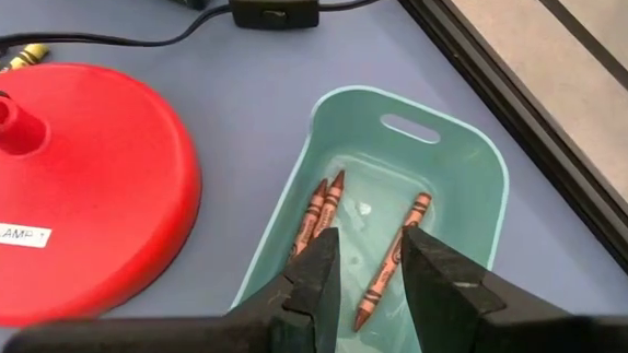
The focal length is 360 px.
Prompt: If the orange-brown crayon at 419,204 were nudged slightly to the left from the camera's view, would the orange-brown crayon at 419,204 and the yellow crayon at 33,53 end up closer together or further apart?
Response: Closer together.

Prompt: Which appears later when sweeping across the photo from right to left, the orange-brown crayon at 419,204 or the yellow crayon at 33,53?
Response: The yellow crayon.

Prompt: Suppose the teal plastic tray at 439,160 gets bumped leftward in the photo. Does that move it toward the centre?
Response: Yes.

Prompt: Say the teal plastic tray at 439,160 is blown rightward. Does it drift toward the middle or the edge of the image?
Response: The edge.

